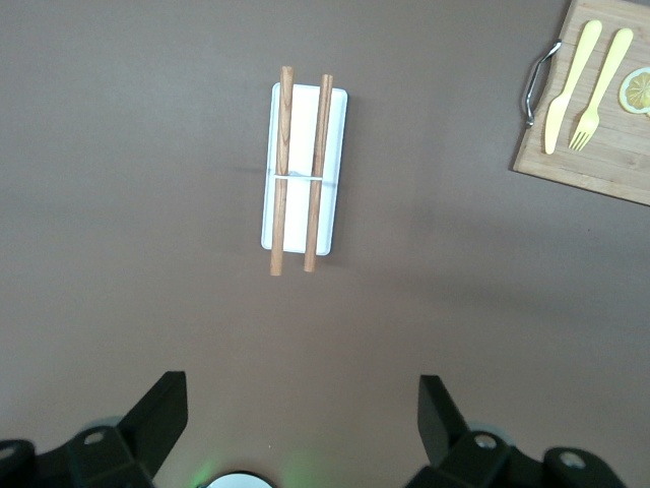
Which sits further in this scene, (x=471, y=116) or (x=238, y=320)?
(x=238, y=320)

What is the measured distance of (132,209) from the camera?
1.973 ft

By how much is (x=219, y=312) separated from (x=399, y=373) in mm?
314

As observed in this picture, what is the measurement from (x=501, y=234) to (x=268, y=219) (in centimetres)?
35.5

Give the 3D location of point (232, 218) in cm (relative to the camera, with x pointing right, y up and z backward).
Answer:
(-14.7, 4.6, -60.2)

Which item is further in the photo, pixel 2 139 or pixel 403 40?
pixel 2 139

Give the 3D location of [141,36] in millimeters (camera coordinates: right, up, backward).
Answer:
(-261, 296, -545)

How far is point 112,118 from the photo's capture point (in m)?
0.571

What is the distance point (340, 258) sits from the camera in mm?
614

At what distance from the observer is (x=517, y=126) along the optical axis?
0.564 meters

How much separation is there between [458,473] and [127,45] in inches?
25.55

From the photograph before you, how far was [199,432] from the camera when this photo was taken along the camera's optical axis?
2.263 feet

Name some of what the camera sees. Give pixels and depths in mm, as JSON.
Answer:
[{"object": "tray", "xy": [335, 173], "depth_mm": 579}]

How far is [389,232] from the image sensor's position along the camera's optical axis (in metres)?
0.604

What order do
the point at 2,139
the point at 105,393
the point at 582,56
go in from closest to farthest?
the point at 582,56 → the point at 2,139 → the point at 105,393

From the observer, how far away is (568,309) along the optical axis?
0.626 meters

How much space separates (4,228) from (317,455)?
0.636 metres

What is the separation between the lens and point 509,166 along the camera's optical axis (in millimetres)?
578
